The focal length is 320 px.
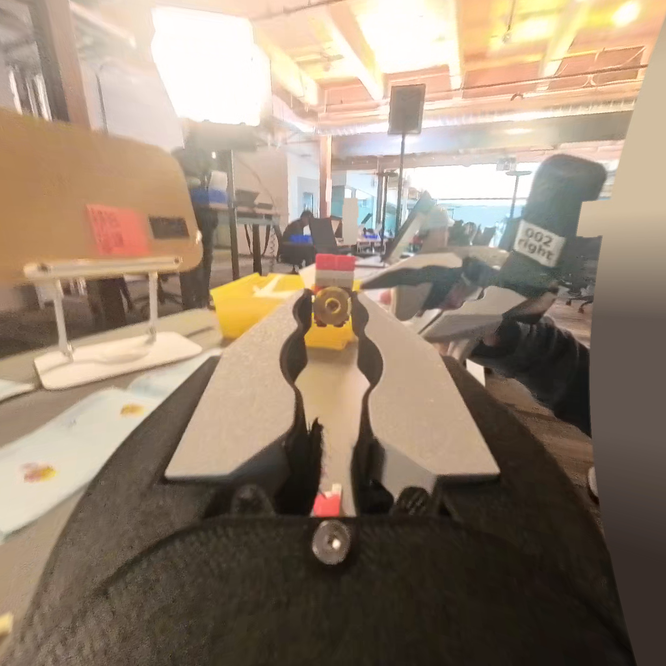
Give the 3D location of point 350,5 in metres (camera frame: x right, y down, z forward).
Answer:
(0.204, -3.851, 3.662)

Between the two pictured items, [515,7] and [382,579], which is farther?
[515,7]

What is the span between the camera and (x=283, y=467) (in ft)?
0.232

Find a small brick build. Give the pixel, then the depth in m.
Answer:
[334, 279], 0.134 m

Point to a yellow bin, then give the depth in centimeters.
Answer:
(244,304), 62.8 centimeters

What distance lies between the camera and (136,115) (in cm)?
465.3

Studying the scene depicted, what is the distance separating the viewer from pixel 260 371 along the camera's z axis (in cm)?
9.0

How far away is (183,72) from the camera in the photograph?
2.554 ft

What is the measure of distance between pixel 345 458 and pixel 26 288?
446.2 cm

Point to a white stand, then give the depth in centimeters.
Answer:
[121, 352], 55.9 centimeters

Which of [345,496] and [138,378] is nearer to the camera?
[345,496]

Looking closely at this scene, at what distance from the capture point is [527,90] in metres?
4.791

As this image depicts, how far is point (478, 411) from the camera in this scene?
0.255 ft

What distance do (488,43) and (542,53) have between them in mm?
865

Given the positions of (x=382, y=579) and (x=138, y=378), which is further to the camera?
(x=138, y=378)

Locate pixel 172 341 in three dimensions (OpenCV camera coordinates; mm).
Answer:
(-321, 18, 638)

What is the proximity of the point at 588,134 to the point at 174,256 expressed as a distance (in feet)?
21.651

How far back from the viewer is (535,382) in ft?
1.084

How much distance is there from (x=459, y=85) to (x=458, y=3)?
180.3cm

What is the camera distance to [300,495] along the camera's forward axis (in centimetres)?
27.9
